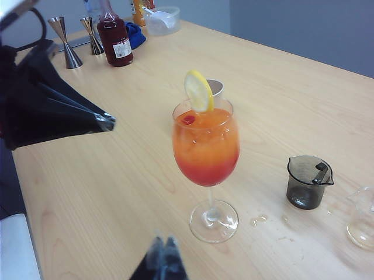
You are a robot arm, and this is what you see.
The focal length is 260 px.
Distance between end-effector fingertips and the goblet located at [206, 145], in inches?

6.9

